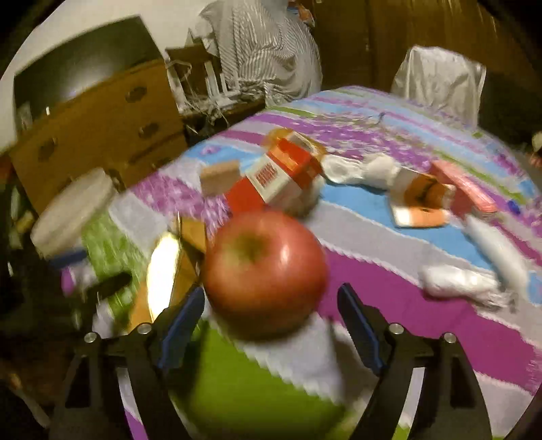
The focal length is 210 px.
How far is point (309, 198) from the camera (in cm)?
19.4
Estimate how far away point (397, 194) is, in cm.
20.5
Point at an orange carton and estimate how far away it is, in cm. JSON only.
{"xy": [423, 200], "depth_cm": 19.3}
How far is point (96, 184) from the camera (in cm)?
29.1
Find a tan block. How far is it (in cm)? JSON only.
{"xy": [219, 176], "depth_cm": 22.9}
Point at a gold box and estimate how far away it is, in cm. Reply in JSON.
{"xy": [169, 267], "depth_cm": 11.5}
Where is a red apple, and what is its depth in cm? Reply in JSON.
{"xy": [264, 271], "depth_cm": 10.6}
